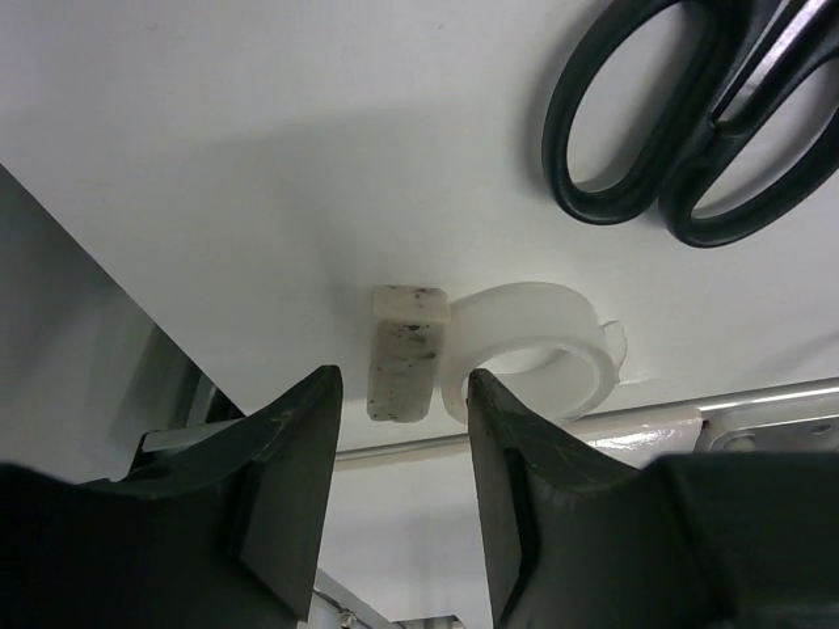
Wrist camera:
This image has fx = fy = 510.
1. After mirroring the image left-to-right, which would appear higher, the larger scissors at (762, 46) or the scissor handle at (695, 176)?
The larger scissors
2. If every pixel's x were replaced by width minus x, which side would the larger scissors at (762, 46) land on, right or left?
Left
